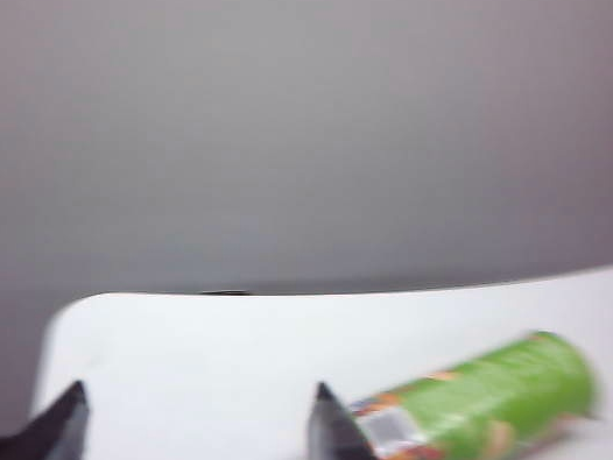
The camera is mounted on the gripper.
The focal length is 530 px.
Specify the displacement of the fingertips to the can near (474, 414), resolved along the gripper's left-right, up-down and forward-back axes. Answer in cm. You'd move 14.9 centimeters to the right, 20.7 centimeters down and 16.1 centimeters forward.
